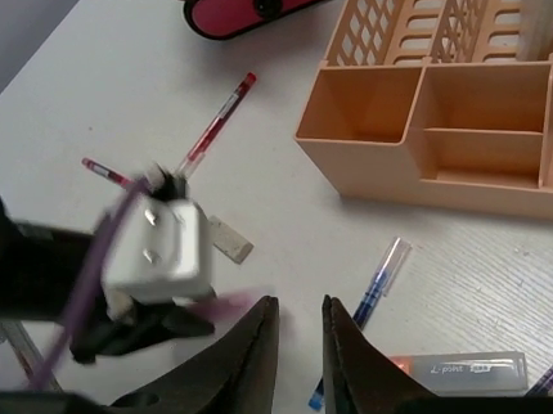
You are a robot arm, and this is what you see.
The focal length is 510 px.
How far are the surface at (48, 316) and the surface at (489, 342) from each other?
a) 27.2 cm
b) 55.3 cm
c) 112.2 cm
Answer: a
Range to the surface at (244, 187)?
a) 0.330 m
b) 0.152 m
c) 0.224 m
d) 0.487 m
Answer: d
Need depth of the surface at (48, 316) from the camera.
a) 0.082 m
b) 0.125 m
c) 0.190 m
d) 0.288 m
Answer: d
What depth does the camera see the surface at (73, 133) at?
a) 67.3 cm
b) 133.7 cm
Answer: a
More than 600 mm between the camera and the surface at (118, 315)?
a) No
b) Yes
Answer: a
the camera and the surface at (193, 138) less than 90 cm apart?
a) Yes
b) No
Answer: a
